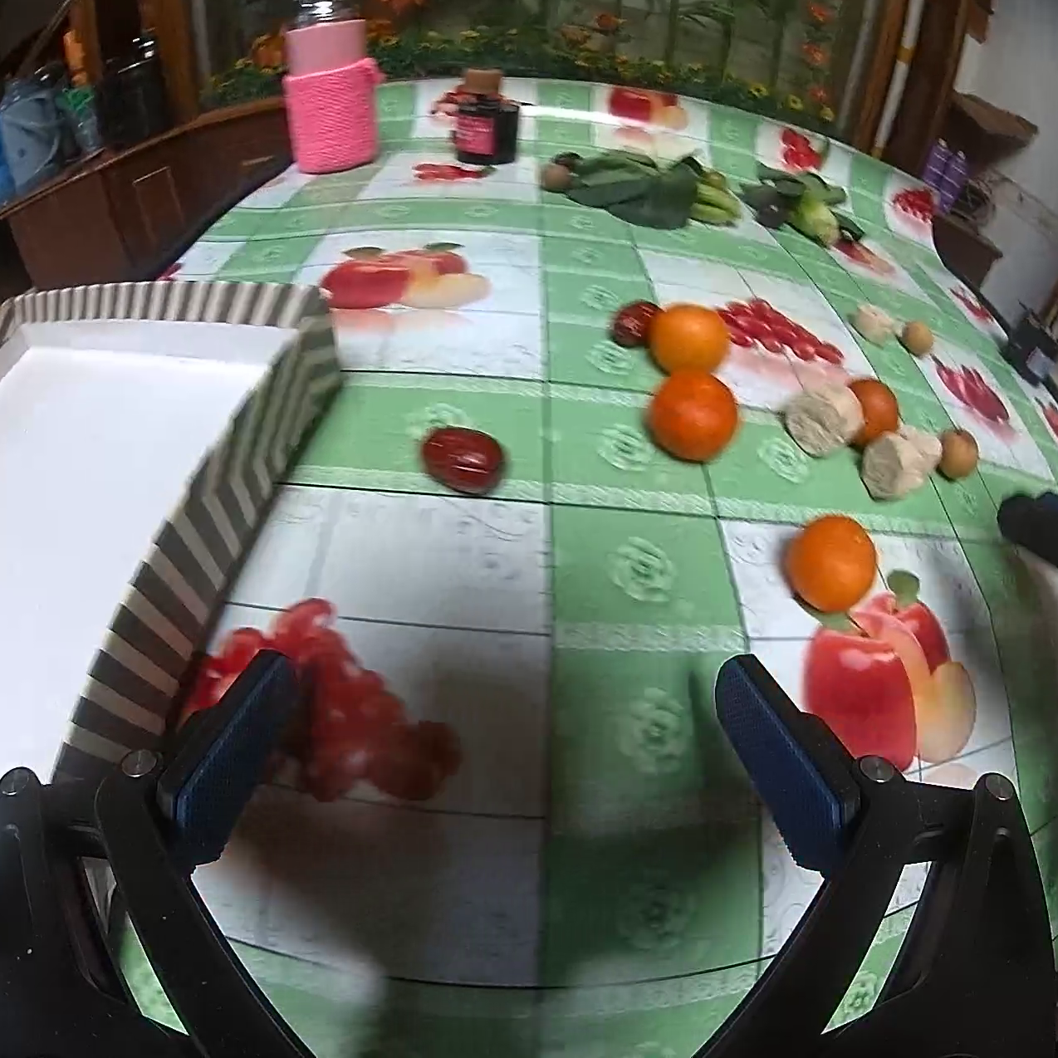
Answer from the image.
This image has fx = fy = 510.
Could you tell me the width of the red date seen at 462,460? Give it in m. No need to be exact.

0.03 m

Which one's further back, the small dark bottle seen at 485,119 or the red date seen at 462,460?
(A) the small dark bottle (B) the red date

A

